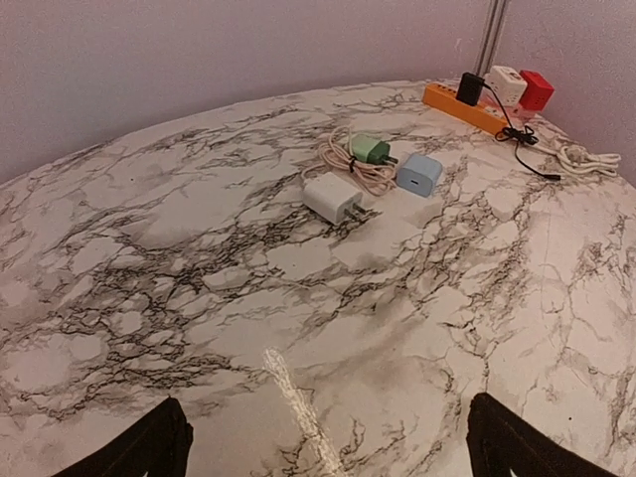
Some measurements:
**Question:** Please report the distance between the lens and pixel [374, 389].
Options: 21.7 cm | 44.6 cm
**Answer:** 21.7 cm

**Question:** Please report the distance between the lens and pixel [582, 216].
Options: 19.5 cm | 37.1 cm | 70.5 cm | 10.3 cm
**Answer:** 37.1 cm

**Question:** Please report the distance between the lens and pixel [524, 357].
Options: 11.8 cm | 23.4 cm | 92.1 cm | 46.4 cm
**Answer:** 23.4 cm

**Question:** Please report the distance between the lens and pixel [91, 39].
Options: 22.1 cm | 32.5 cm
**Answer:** 32.5 cm

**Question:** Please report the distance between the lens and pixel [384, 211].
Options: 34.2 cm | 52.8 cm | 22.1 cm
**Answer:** 34.2 cm

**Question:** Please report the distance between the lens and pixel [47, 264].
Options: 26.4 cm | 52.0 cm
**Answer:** 26.4 cm

